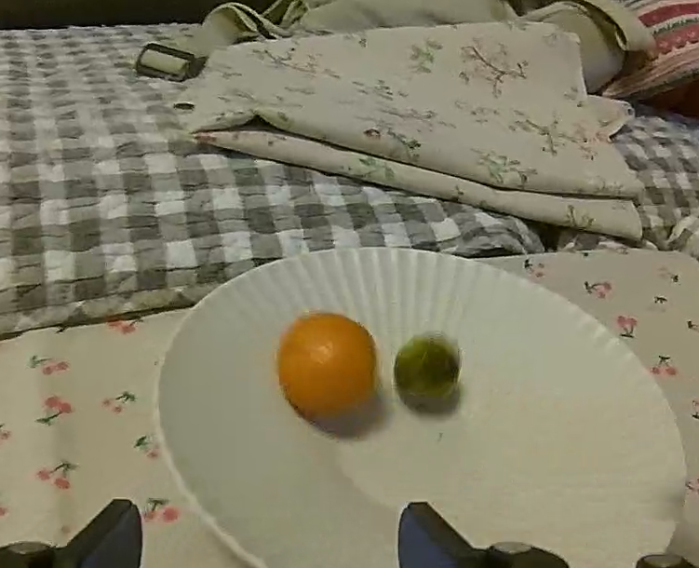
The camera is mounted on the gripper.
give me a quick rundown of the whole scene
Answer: A white plate with a ridged rim sits on cherry-print fabric, holding a round orange item and a smaller dark green one. Behind it is a grey and white checked quilted cloth with a folded floral fabric on top, plus a strap with a buckle and a bit of red striped fabric. Dark gripper parts show along the bottom edge.
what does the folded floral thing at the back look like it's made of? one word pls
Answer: Fabric
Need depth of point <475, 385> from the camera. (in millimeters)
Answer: Roughly 321 millimetres from the viewpoint.
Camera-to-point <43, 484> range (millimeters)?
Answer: Estimated at 246 millimetres.
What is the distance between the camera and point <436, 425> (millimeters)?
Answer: Estimated at 306 millimetres.
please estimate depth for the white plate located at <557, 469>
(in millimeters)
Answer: Roughly 279 millimetres from the viewpoint.
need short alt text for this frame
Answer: Orange and green round items on a white plate
